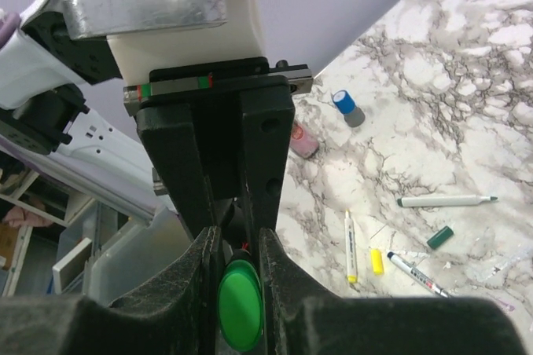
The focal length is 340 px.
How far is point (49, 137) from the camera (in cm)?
40.8
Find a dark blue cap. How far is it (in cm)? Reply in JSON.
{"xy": [343, 100], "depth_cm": 54.7}
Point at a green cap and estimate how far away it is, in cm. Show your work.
Position in the image: (240, 301)
Opposite edges: (240, 259), (240, 350)
Size in the image = 350 − 259 = 91 px
Actual size ≈ 3.0 cm
Distance = focal length × actual size / size in the image = 340 × 3.0 / 91 = 11.2 cm
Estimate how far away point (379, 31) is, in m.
0.672
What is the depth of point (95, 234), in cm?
206.6
